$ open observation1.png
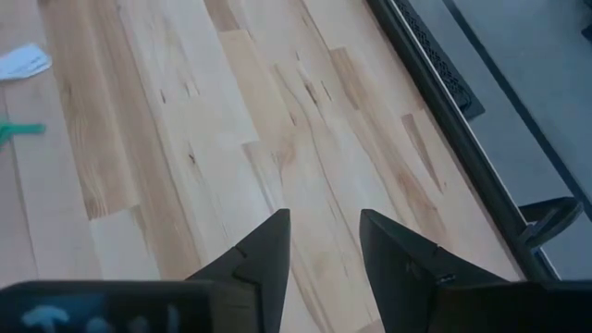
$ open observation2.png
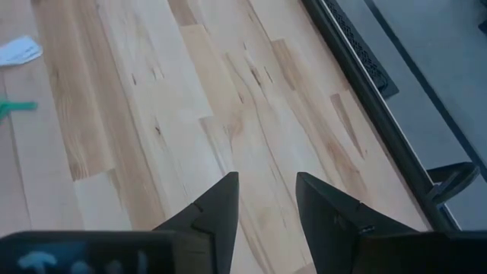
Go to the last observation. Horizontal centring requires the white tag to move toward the right.
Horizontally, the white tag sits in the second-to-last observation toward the left.
